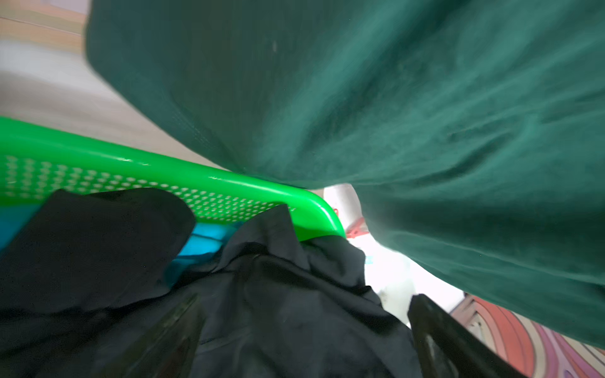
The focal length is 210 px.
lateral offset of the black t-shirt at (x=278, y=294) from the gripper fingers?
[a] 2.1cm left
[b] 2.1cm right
[a]
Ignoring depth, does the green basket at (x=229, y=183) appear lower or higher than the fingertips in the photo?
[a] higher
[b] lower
[a]
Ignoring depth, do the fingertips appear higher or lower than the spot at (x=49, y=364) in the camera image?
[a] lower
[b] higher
[b]
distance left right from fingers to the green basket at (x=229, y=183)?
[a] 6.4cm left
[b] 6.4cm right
[a]
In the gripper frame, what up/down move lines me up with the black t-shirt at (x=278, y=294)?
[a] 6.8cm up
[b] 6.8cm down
[b]
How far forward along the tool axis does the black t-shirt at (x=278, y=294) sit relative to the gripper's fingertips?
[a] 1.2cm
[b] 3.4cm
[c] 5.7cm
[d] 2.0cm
[c]
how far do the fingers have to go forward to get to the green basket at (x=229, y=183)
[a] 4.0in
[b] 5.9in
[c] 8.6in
[a]
